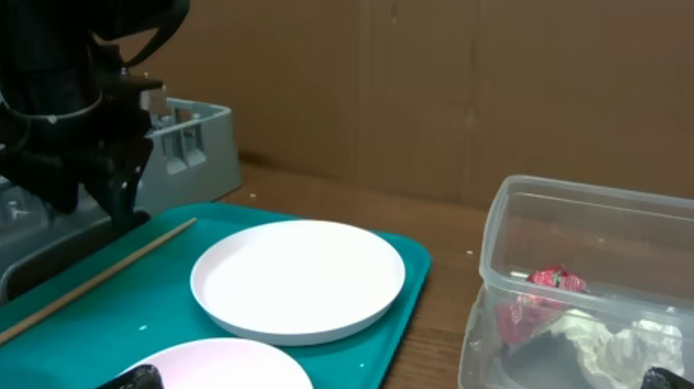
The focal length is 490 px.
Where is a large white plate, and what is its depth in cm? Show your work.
Pixel: (297, 282)
Opposite edges: (191, 283), (402, 283)
Apparent span = 402 - 191 = 211 px
Real span ≈ 17.9 cm
Distance = focal length × real span / apparent span = 490 × 17.9 / 211 = 41.6 cm
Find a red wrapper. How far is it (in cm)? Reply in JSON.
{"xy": [526, 314], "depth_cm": 30.3}
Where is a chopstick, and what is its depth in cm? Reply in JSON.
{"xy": [34, 320], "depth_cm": 38.2}
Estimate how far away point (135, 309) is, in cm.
40.5
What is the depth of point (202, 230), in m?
0.53
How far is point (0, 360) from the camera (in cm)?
34.6
